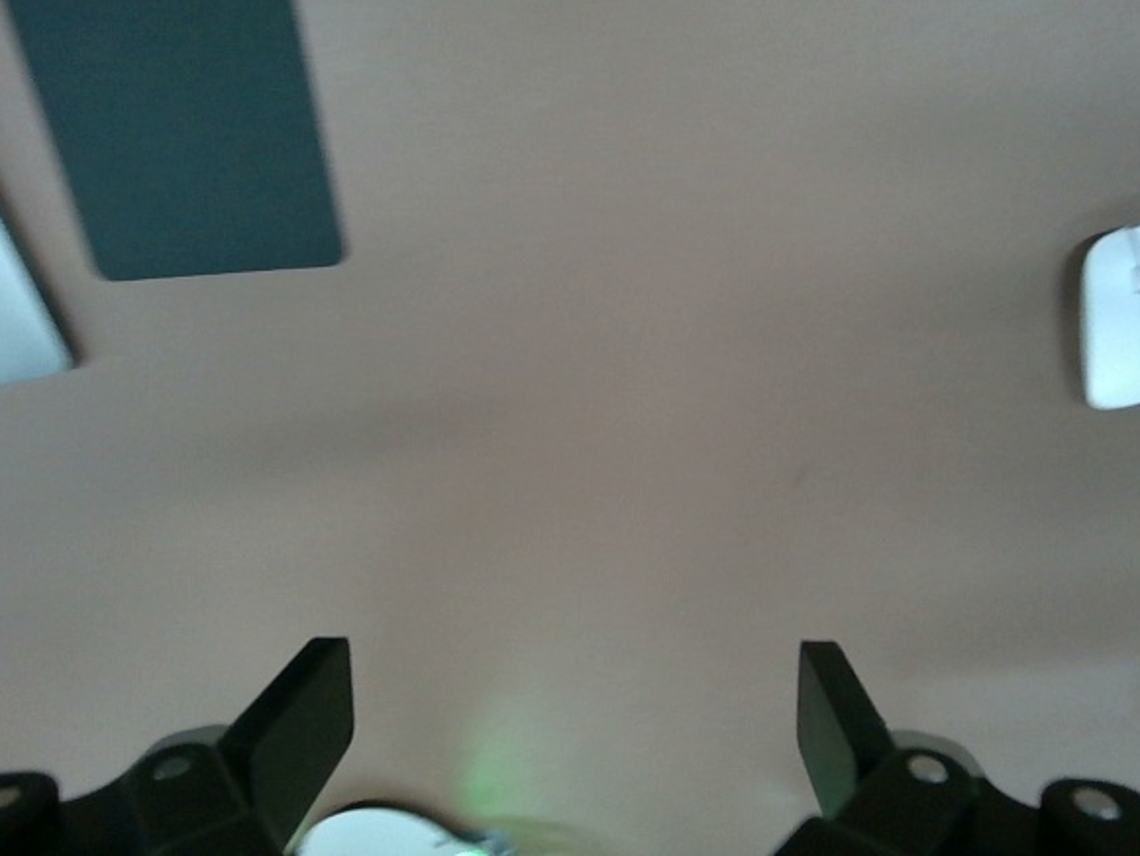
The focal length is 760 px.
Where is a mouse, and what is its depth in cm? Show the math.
Position in the image: (1137, 315)
Edge pixels: (1139, 226), (1139, 403)
Apparent size = 403 - 226 = 177 px
Real size ~ 10.8 cm
Depth = focal length * real size / apparent size = 760 * 10.8 / 177 = 46.4 cm
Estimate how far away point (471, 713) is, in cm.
59.3
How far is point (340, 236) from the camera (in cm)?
45.3
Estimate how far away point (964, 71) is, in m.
0.408
